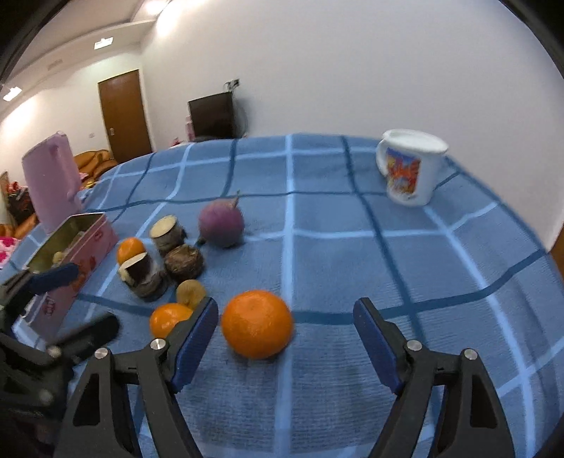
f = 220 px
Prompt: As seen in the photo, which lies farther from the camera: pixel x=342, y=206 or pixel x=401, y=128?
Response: Looks like pixel x=401, y=128.

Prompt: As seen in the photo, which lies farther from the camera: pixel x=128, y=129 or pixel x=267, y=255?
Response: Looks like pixel x=128, y=129.

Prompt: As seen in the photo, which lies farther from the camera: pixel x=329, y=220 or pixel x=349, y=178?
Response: Looks like pixel x=349, y=178.

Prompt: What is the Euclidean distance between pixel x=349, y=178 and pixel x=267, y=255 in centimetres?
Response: They're about 21.7 cm apart.

